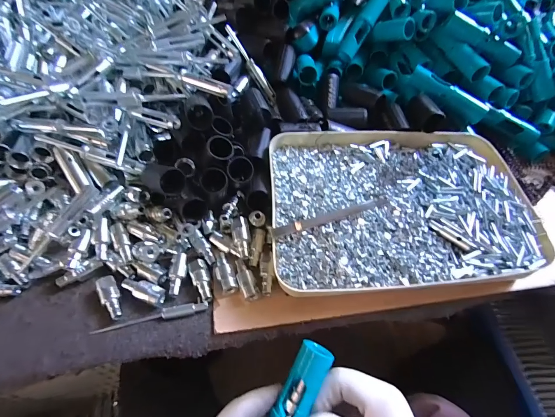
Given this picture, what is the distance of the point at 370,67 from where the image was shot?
544 mm

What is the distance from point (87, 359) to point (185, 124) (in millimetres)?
294

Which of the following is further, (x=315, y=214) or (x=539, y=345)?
(x=539, y=345)

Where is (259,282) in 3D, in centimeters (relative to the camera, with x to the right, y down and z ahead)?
(-2.1, 8.8, 37.0)

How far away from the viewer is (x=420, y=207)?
0.386 meters

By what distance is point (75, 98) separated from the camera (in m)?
0.377

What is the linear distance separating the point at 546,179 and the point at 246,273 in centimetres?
48.7

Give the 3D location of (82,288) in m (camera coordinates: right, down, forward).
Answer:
(-0.240, 0.098, 0.381)

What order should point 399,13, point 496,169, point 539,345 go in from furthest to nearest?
point 539,345
point 399,13
point 496,169

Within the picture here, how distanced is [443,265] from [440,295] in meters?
0.049

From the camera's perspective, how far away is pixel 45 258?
390 millimetres

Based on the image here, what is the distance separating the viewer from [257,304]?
362 millimetres

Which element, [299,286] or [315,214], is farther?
[315,214]

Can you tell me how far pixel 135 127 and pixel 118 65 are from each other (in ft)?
0.320

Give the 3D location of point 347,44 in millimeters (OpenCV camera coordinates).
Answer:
(118, -277, 524)

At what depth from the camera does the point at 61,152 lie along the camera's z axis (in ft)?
1.310

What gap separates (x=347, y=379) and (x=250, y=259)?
0.566 feet

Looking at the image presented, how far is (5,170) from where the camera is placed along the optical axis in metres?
0.404

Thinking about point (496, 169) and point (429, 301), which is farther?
point (496, 169)

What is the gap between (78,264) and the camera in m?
0.373

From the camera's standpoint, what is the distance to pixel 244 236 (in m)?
0.385

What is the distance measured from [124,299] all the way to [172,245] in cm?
8.3

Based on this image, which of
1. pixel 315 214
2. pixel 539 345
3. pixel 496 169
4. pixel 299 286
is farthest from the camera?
pixel 539 345
